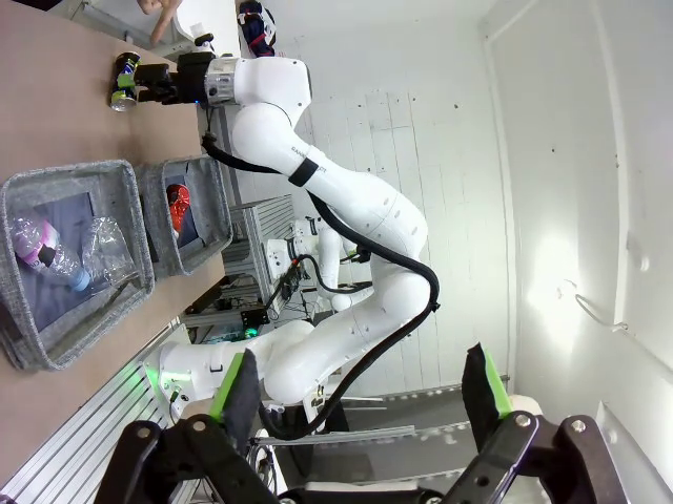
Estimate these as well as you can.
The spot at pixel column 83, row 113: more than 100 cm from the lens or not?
No.
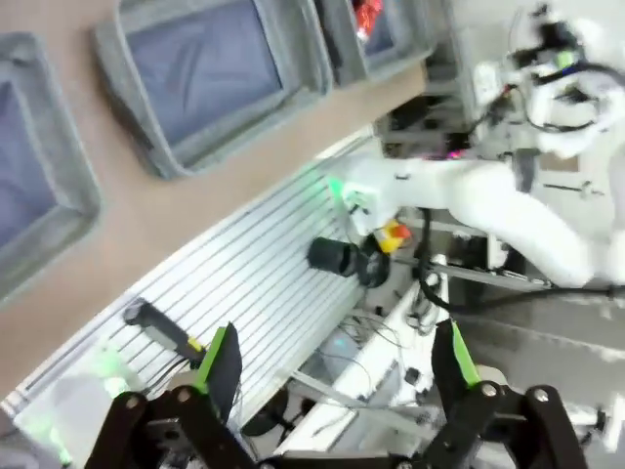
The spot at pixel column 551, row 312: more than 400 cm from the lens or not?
No.
